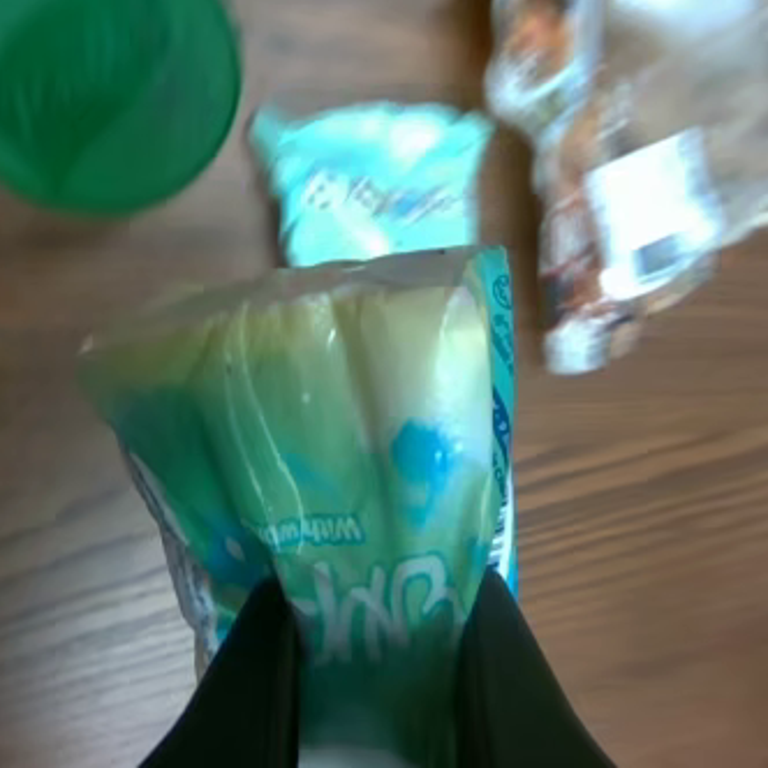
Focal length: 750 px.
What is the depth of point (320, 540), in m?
0.077
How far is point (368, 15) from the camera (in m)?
0.251
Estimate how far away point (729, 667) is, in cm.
35.9
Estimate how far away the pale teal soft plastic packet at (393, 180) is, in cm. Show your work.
True size ≈ 6.9 cm
Edge pixels: (274, 188), (475, 176)
Size in pixels = √((475 - 274)² + (188 - 176)²) = 201 px
Distance from the camera = focal length · true size / size in pixels = 750 · 6.9 / 201 = 25.7 cm
